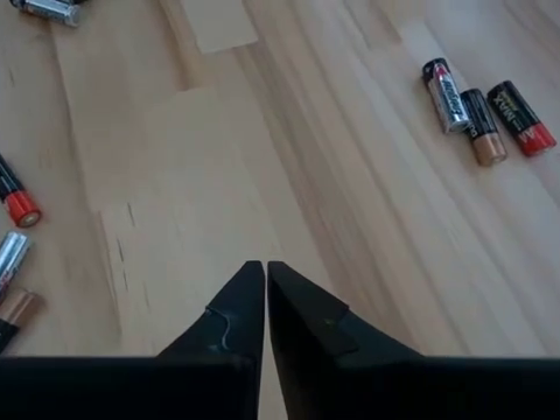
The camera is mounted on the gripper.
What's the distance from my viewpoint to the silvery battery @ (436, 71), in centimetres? about 24 cm
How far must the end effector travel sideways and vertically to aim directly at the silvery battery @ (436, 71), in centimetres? right by 12 cm, then up by 6 cm
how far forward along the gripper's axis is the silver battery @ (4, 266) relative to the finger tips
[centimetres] about 7 cm
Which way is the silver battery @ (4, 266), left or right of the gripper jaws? left
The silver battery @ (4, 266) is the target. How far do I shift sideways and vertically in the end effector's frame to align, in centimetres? left by 12 cm, then down by 4 cm
